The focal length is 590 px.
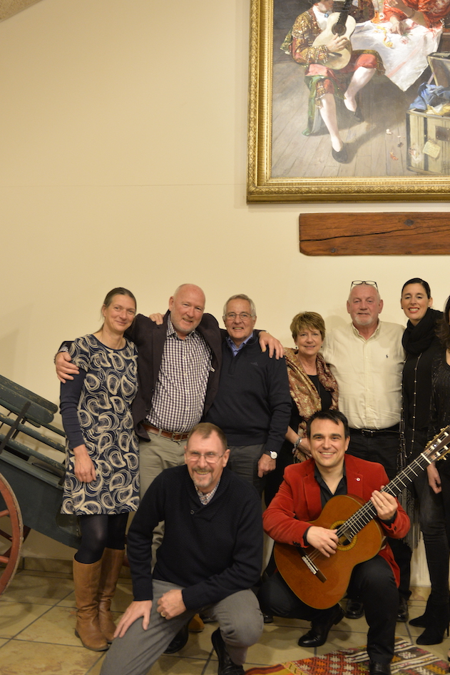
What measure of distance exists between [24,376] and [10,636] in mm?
1576

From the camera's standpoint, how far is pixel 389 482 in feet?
8.12

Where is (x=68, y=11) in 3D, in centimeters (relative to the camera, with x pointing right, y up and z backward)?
(-106, 220, -401)

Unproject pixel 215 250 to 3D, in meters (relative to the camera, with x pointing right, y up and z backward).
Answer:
(-0.06, 0.55, -3.70)

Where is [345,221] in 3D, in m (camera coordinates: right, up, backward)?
(0.74, 0.71, -3.58)

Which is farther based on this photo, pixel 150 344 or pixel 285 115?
pixel 285 115

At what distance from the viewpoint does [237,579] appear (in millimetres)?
2233

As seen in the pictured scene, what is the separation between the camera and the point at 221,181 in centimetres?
375

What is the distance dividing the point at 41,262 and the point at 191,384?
161 centimetres

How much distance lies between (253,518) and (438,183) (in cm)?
235

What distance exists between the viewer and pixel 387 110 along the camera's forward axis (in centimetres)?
364

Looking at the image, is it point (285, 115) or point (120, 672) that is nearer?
point (120, 672)

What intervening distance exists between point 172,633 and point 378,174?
2.75m

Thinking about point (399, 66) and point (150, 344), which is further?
point (399, 66)

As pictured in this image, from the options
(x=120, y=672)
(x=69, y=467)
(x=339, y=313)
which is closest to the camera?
(x=120, y=672)

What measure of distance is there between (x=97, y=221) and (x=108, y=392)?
156cm

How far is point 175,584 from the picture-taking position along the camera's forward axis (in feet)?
7.72

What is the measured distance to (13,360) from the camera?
3.82m

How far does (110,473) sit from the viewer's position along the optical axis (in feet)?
8.60

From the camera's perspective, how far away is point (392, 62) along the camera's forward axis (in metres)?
3.67

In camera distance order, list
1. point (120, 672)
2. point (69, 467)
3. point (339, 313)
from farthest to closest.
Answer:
point (339, 313) → point (69, 467) → point (120, 672)

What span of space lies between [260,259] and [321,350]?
0.76m

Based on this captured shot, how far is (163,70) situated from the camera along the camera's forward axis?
3.89m
